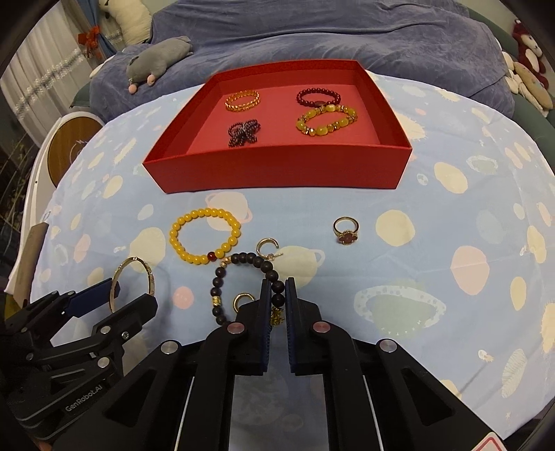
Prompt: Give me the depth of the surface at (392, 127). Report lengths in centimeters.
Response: Approx. 16.3 centimeters.

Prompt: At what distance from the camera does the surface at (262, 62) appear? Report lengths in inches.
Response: Approx. 24.9 inches.

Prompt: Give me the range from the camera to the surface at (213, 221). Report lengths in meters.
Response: Approx. 0.189 meters.

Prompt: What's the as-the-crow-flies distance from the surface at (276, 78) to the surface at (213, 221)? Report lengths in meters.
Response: Approx. 0.274 meters.

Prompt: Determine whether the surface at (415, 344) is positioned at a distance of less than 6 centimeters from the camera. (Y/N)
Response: N.

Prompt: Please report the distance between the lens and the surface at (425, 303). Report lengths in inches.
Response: Approx. 4.9 inches.

